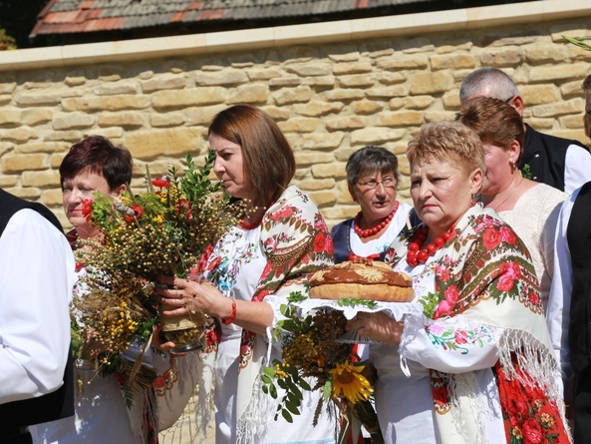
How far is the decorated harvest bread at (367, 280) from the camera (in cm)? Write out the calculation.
Edges: (309, 278), (412, 281)
True size ≈ 36.2 cm
Size in the image = sqrt((412 - 309)^2 + (281 - 278)^2) = 103 px
Focal length ≈ 960 px
Depth = focal length * true size / size in the image = 960 * 36.2 / 103 = 337.4 cm
